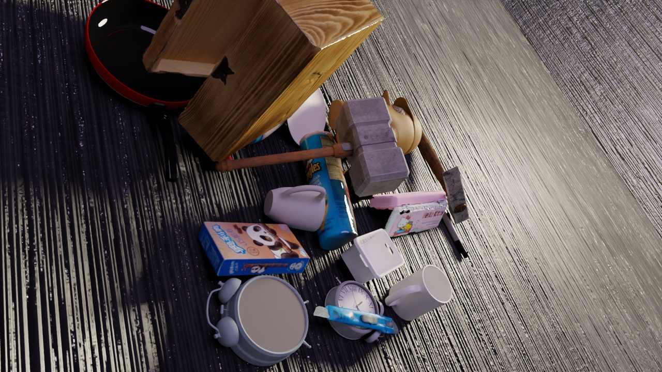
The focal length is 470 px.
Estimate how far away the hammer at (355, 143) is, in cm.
82.4
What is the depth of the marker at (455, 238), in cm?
112.7
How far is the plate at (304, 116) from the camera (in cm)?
97.3
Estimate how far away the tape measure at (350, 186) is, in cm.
94.7
